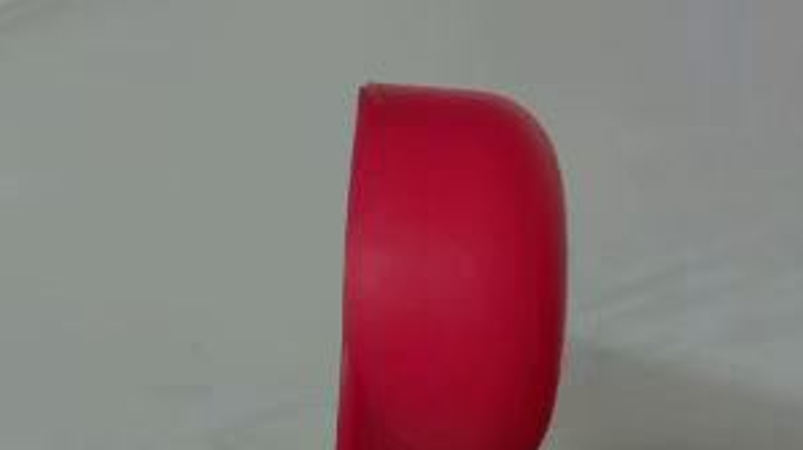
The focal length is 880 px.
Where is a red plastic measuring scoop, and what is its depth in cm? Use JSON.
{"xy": [454, 278], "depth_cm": 9.3}
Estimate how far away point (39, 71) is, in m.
0.336
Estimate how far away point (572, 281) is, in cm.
36.8
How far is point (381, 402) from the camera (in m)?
0.095
